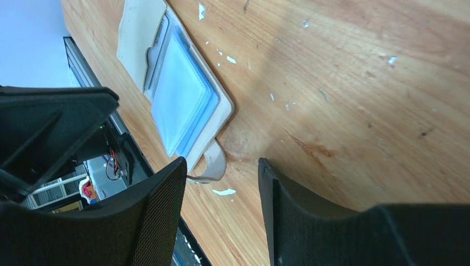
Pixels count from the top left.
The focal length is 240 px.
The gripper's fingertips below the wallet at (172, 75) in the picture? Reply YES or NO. YES.
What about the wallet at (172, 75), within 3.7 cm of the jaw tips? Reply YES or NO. NO.
